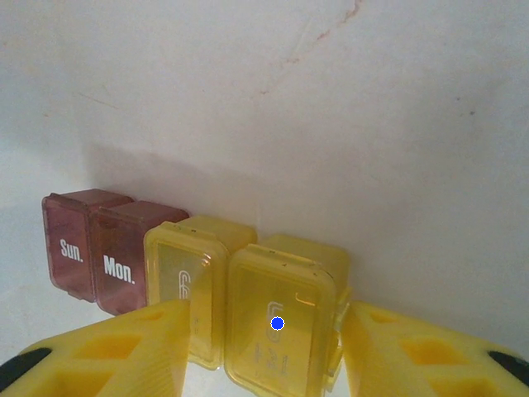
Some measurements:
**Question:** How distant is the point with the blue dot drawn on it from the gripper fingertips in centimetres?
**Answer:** 1.3 centimetres

